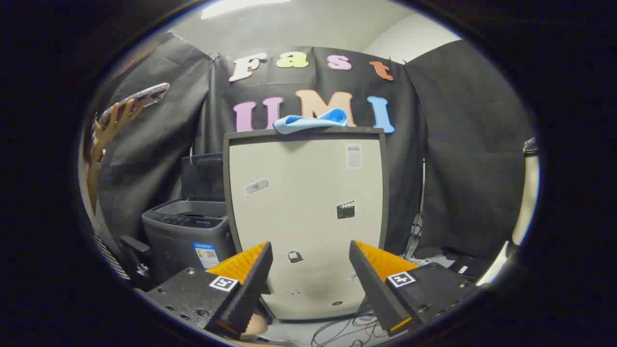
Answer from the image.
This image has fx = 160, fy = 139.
> How much further from the camera does the surface at (x=329, y=265) appear to be than the blue cloth at (x=311, y=121)?
about 4.8 centimetres
> How much further from the camera does the surface at (x=306, y=68) appear to be than the surface at (x=296, y=146)?
about 47.0 centimetres
> How much further from the camera does the surface at (x=422, y=253) appear to be than the grey washer at (x=185, y=235)?
about 68.5 centimetres
